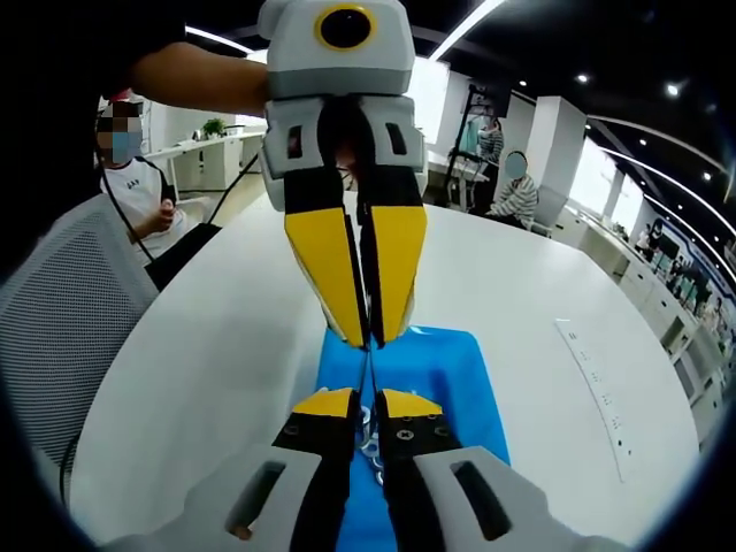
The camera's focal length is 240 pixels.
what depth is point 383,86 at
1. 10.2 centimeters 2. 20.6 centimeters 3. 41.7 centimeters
1
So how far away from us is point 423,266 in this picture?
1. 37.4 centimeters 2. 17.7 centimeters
1
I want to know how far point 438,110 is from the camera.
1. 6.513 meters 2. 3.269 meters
2
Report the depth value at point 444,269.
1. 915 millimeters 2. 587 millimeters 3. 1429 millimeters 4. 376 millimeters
4
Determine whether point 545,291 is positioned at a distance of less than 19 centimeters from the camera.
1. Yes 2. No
2
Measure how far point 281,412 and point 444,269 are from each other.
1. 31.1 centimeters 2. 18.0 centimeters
1
